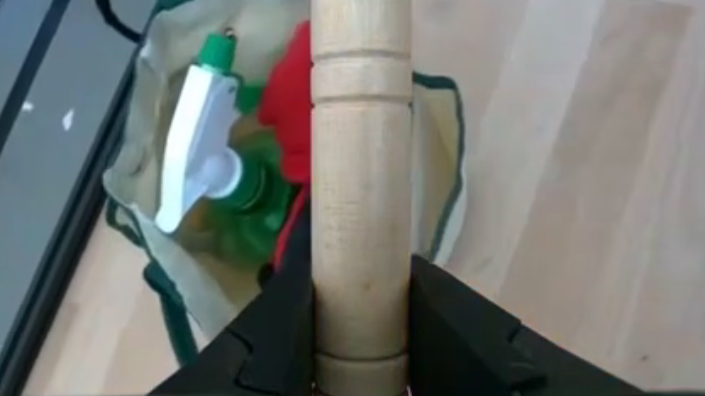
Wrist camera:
(1) between the point at 516,220 and the point at 227,29 which is further from camera
Solution: the point at 516,220
(2) I'm checking: the point at 287,100 further than 180 mm from the camera?
Solution: yes
(3) Relative to the camera, is the point at 560,190 farther off than the point at 112,313?
Solution: no
(4) Hey, which is nearer the camera, the point at 190,14 or the point at 114,327?
Solution: the point at 190,14
(5) From the point at 112,313, how far is the point at 114,327? In mm, please. No need to be exact.
Solution: ~10 mm
